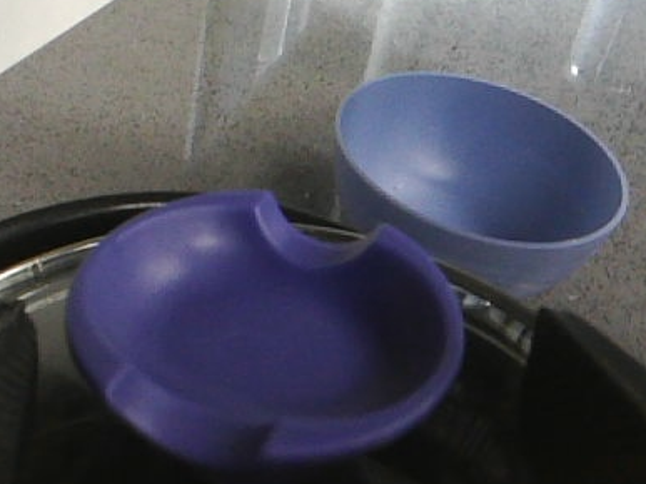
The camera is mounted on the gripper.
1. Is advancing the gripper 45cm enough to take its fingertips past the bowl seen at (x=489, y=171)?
Yes
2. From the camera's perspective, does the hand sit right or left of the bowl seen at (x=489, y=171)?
Left
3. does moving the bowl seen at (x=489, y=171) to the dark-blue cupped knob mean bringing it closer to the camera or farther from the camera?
Closer
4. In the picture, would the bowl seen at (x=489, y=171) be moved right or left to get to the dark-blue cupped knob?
Left
